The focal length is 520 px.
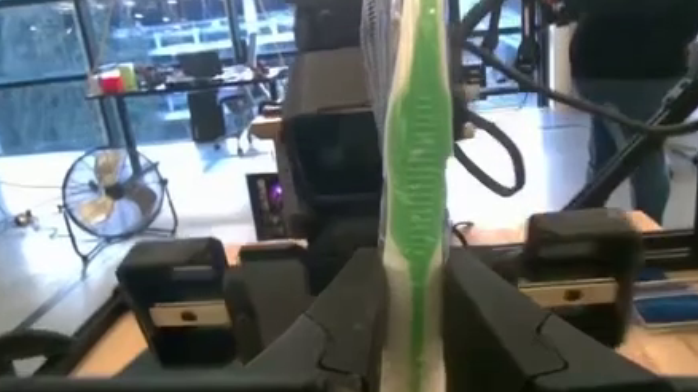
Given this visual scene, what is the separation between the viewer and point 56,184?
13.426ft

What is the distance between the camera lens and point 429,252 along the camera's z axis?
3.65 inches

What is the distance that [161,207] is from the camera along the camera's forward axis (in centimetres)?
336.6

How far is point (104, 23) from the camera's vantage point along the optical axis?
4125 millimetres

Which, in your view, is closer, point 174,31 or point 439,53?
point 439,53

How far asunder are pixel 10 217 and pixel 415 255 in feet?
14.436

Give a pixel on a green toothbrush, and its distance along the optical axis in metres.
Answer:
(411, 128), 0.090 metres

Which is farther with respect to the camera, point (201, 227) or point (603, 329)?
point (201, 227)

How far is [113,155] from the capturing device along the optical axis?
343.6 centimetres

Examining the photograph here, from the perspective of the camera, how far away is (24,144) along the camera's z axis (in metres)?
4.575

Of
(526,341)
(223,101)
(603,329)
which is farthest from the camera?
(223,101)

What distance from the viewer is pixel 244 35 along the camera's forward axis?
155.97 inches

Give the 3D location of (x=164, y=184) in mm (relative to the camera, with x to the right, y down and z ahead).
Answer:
(-1212, -80, 3456)

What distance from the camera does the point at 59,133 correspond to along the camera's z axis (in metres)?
4.482

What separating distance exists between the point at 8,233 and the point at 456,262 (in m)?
4.303

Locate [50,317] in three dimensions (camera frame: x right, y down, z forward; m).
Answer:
(-1.394, 0.569, 2.468)

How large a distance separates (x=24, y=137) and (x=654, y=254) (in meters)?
5.106

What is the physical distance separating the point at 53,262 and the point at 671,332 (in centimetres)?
334.5
